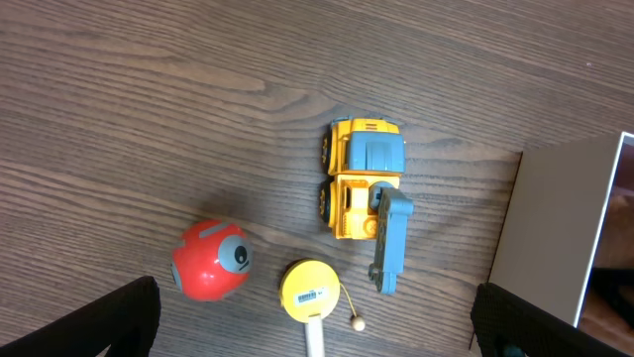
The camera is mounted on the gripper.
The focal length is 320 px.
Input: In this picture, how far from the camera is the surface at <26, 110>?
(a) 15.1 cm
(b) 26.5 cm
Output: b
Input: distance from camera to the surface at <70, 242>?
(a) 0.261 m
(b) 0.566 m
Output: a
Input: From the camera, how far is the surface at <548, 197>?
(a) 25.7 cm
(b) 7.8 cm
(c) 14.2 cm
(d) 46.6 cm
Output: a
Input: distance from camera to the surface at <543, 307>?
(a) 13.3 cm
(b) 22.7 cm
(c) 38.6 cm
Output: b
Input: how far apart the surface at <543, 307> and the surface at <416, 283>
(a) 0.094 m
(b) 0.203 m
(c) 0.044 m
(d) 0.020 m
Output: a
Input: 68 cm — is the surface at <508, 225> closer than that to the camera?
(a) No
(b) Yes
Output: b
